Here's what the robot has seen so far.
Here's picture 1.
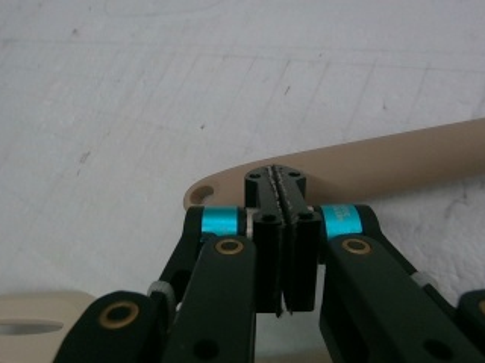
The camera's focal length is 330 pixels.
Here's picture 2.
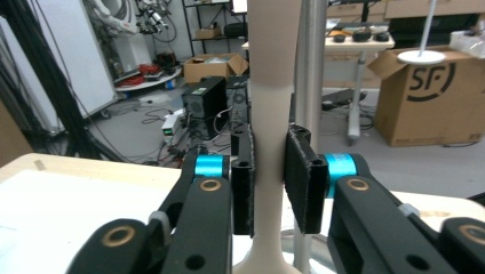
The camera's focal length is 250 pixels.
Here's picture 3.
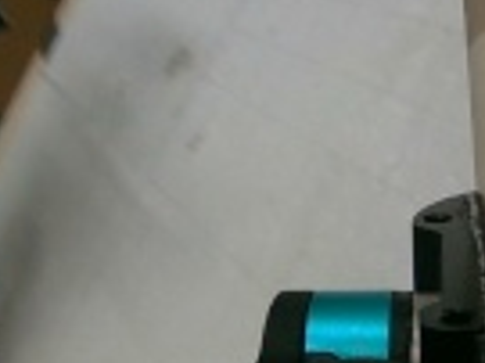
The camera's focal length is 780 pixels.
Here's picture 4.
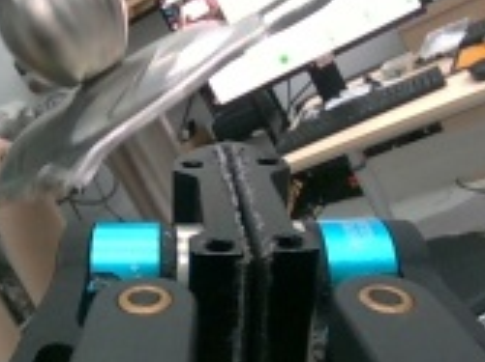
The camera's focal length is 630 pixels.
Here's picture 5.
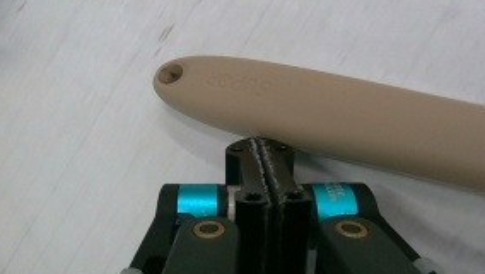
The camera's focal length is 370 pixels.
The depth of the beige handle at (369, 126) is nine centimetres.
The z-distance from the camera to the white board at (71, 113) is eighteen centimetres.
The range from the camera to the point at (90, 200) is fifteen centimetres.
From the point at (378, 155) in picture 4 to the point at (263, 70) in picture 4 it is forty-four centimetres.
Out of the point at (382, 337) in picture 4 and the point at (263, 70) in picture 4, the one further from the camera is the point at (263, 70) in picture 4.
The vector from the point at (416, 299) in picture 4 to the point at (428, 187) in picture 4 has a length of one hundred ninety-one centimetres.
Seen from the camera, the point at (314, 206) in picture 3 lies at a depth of twenty-four centimetres.
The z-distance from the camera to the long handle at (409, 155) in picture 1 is ten centimetres.
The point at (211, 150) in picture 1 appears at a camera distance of fifteen centimetres.
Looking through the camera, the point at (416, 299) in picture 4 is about seven centimetres away.
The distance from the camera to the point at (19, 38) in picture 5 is twenty-six centimetres.
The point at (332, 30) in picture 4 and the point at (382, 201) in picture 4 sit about fifty-four centimetres from each other.
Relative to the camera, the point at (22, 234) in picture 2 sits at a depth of thirty-nine centimetres.
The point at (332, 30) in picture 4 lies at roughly one hundred sixty-four centimetres from the camera.
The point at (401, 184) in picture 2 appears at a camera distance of one hundred twenty-five centimetres.
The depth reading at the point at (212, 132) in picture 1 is sixteen centimetres.
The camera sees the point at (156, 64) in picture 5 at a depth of sixteen centimetres.
